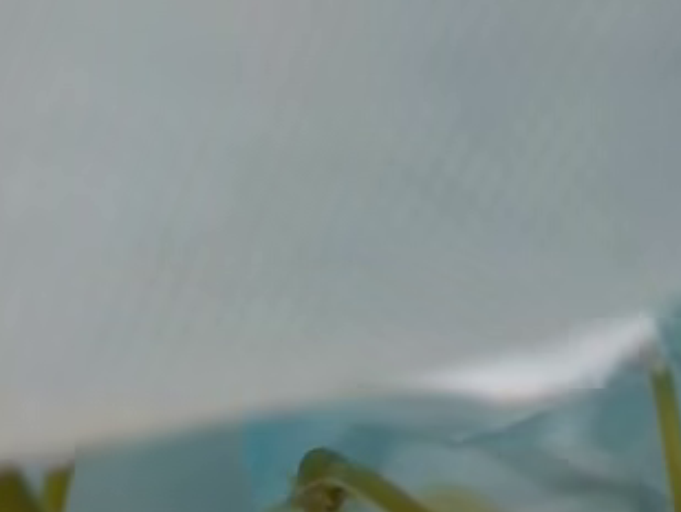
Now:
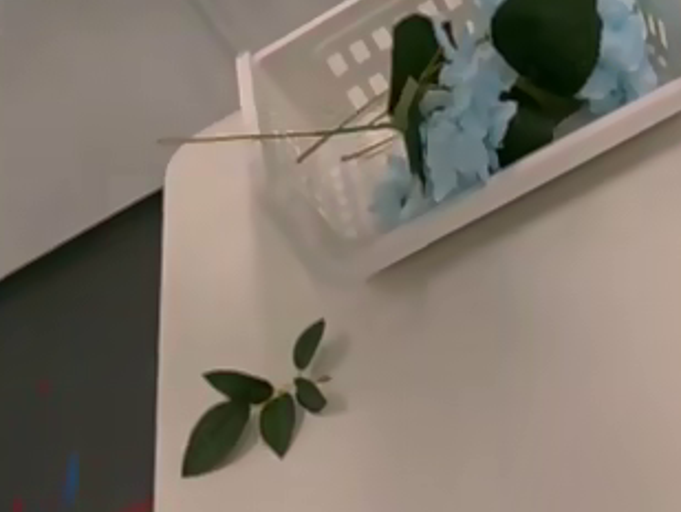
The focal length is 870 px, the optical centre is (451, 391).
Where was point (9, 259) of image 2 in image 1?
out of view
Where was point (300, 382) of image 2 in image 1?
out of view
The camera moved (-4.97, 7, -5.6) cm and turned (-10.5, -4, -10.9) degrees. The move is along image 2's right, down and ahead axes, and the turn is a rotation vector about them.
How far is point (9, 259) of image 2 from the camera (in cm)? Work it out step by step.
Match in image 1: out of view, so can't triangulate
Depth by eye ≈ 279.7 cm
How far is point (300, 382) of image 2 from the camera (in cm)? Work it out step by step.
Match in image 1: out of view, so can't triangulate
Depth by eye ≈ 67.3 cm
